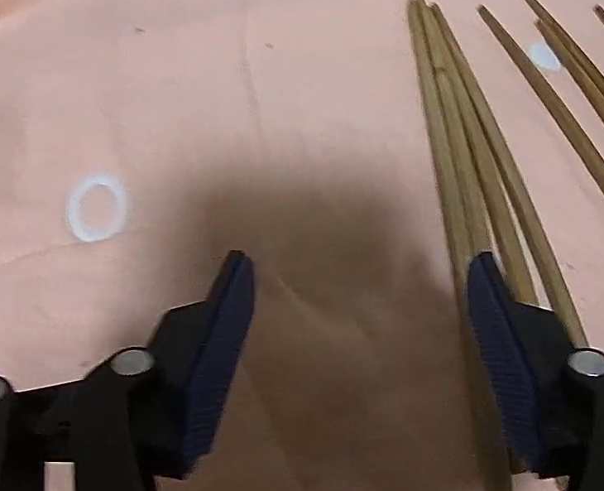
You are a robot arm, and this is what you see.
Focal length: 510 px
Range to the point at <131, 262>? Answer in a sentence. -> The point at <131, 262> sits about 17.2 cm away.
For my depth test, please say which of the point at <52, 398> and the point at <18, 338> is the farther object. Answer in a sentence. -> The point at <18, 338>, it's more distant.
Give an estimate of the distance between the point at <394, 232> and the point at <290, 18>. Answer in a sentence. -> They're about 12.9 cm apart.
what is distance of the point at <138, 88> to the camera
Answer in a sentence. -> The depth is 21.0 cm.
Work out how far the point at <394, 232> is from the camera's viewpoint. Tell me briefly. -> Around 18.0 cm.
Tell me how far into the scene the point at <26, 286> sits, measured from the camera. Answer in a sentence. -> It's 16.5 cm away.
